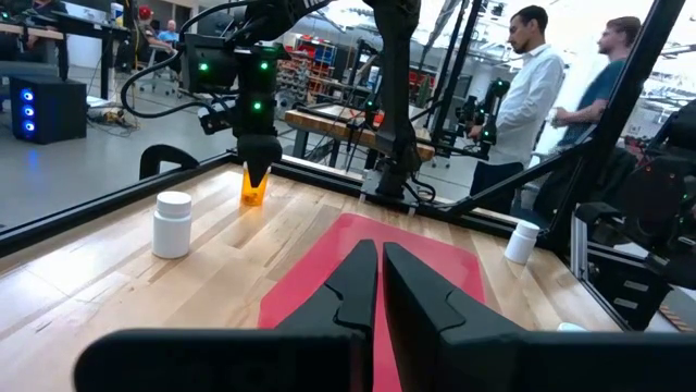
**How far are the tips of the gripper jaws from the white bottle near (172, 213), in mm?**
351 millimeters

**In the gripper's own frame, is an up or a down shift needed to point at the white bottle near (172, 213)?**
down

